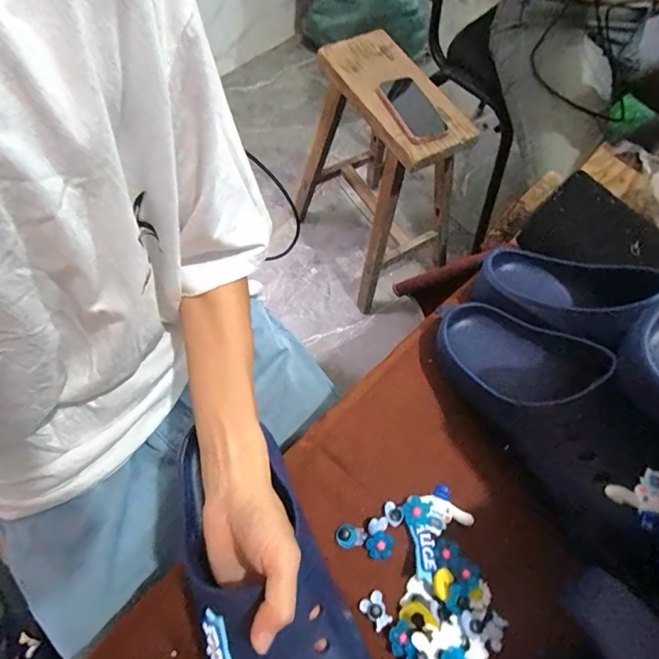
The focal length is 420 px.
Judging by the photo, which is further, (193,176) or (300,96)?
(300,96)

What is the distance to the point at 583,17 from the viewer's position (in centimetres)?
84.3

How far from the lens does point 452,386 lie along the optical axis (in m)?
0.43

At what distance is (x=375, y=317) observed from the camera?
3.887 feet

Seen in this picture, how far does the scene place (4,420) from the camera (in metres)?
0.34

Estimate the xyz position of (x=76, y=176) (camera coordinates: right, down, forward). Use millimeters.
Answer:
(-130, -79, 217)

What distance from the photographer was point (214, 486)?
306 mm

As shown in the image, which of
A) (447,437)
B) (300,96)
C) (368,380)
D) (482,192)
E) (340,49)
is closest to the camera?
(447,437)

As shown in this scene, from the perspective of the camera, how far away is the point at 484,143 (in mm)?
1409

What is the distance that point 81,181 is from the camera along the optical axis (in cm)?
22.4

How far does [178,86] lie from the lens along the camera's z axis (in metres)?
0.24

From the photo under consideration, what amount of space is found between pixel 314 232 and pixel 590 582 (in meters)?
1.17

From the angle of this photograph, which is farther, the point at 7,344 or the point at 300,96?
the point at 300,96

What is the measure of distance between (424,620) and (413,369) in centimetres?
22.5

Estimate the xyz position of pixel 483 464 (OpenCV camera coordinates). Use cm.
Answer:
(14.9, 13.0, 39.8)

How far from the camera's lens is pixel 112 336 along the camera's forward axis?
0.32m

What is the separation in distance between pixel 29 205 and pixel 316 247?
1096mm

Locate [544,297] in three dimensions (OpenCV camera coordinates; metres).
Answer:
(0.215, -0.032, 0.414)

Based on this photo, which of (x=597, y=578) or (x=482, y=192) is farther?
(x=482, y=192)

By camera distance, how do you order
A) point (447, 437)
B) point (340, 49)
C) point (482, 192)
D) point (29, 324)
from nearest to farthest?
1. point (29, 324)
2. point (447, 437)
3. point (340, 49)
4. point (482, 192)

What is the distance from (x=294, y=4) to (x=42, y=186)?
6.397 ft

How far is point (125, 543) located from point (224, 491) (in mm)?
226

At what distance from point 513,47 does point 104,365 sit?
1.04 meters
